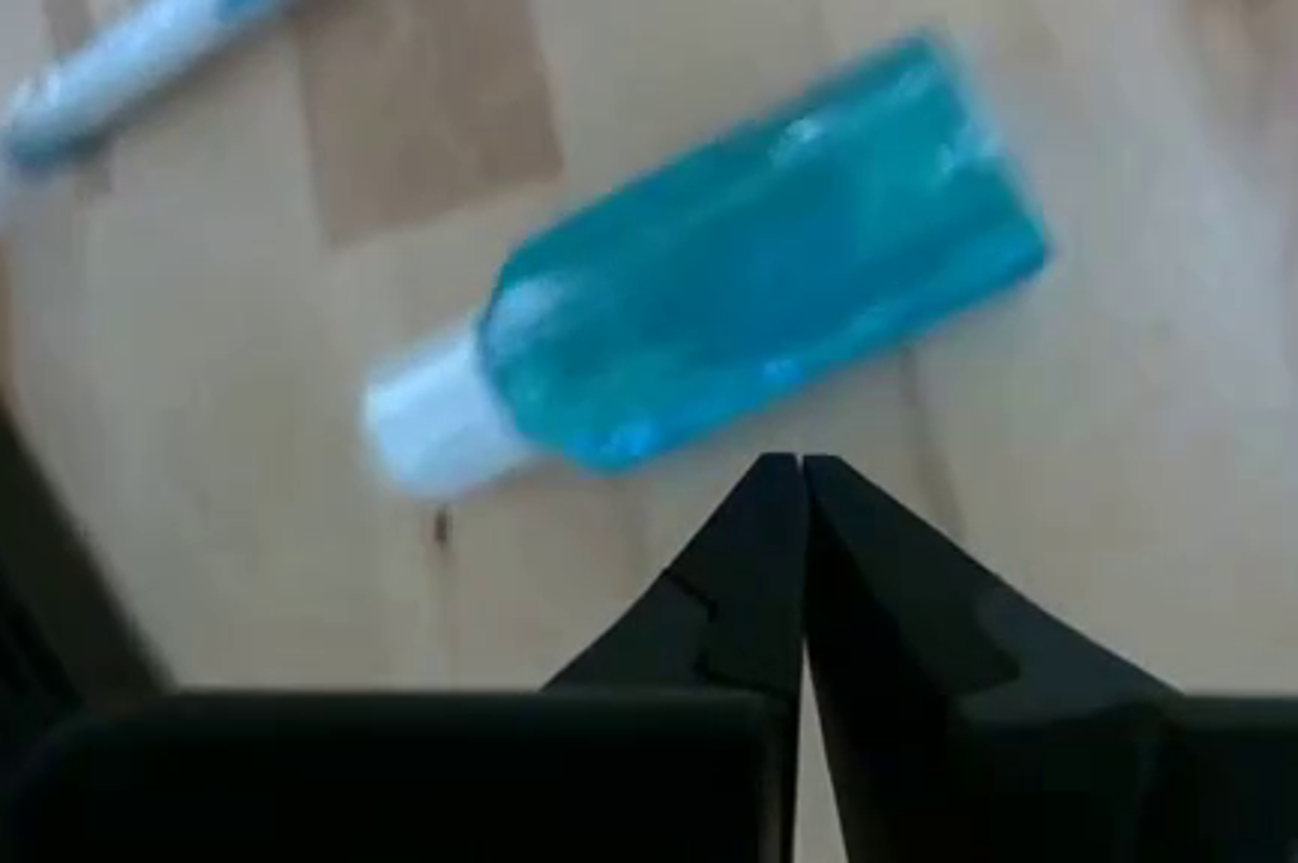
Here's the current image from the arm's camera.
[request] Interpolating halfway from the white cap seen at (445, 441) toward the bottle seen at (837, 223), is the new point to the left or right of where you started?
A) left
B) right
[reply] B
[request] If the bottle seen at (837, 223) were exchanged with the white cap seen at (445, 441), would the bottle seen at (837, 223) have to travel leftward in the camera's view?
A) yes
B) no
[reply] A
